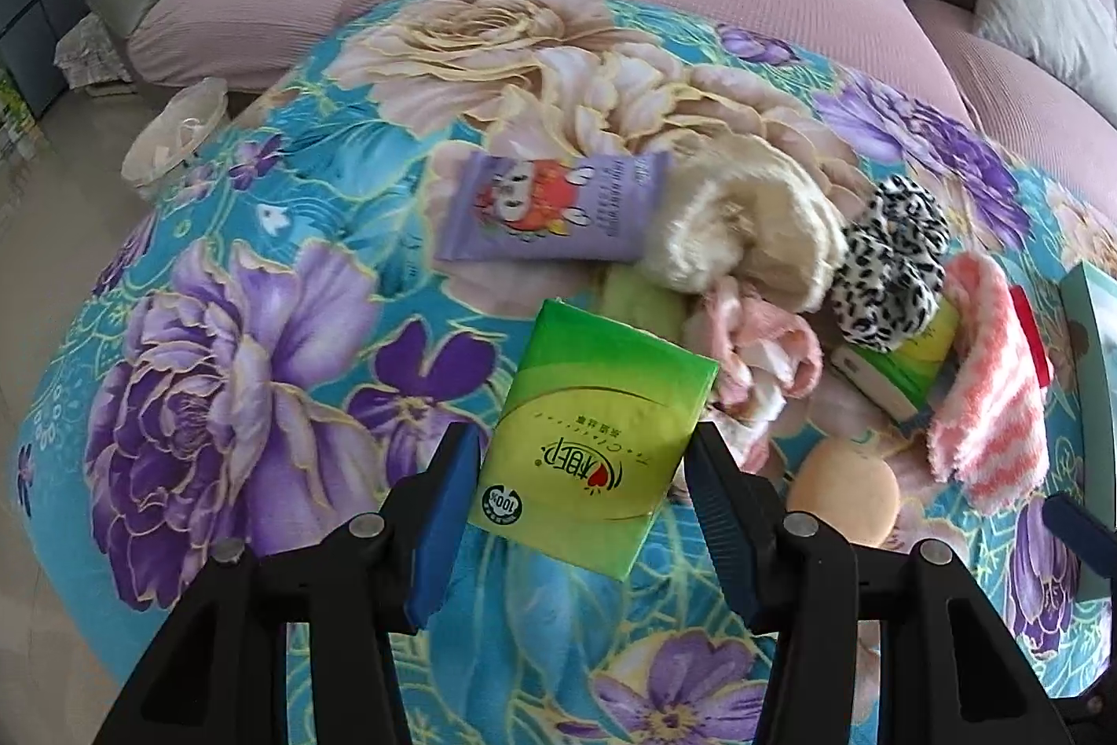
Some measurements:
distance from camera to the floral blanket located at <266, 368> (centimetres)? 18.7
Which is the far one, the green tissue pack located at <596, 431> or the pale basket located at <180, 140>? pale basket
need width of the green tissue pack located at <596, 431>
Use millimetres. 46
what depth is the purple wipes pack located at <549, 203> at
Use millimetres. 207
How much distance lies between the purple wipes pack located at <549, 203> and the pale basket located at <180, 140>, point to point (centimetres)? 83.6
